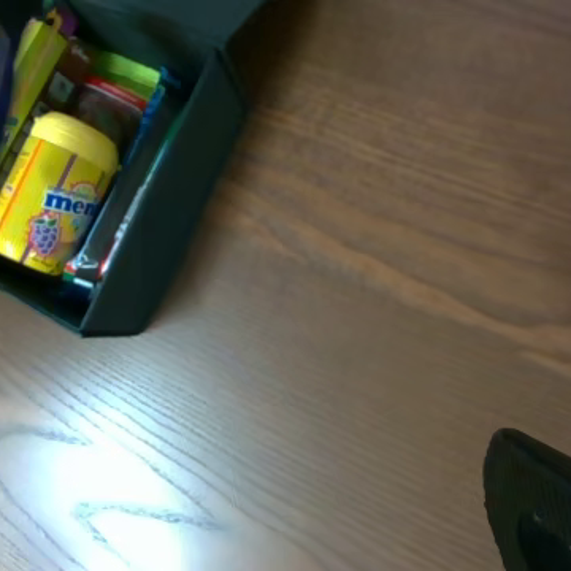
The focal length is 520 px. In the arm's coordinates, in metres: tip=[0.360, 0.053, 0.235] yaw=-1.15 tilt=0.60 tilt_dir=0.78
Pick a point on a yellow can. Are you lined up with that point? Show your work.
Yellow can: at (49, 199)
Going straight down, the gripper lands at: (317, 383)
Gap right in the picture ~ -0.150 m
Gap up in the picture ~ 0.110 m
Picture right, in the arm's axes = (cos(yaw), sin(yaw)) = (cos(-1.15), sin(-1.15)) = (0.408, -0.913)
Picture up, in the arm's axes = (-sin(yaw), cos(yaw)) = (0.913, 0.408)
Move = gap right * picture right + gap up * picture up = -0.150 * (0.408, -0.913) + 0.110 * (0.913, 0.408) = (0.039, 0.182) m
New position = tip + move = (0.360, 0.053) + (0.039, 0.182) = (0.399, 0.235) m
Length of the move = sqrt(0.039**2 + 0.182**2) = 0.186 m
Lined up (within 0.02 m)? 0.186 >= 0.02, so no
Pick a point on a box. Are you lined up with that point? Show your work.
Box: at (173, 34)
Going straight down, the gripper lands at: (317, 383)
Gap right in the picture ~ -0.074 m
Gap up in the picture ~ 0.204 m
Picture right, in the arm's axes = (cos(yaw), sin(yaw)) = (cos(-1.15), sin(-1.15)) = (0.408, -0.913)
Picture up, in the arm's axes = (-sin(yaw), cos(yaw)) = (0.913, 0.408)
Move = gap right * picture right + gap up * picture up = -0.074 * (0.408, -0.913) + 0.204 * (0.913, 0.408) = (0.156, 0.151) m
New position = tip + move = (0.360, 0.053) + (0.156, 0.151) = (0.516, 0.204) m
Length of the move = sqrt(0.156**2 + 0.151**2) = 0.217 m
Lined up (within 0.02 m)? 0.217 >= 0.02, so no
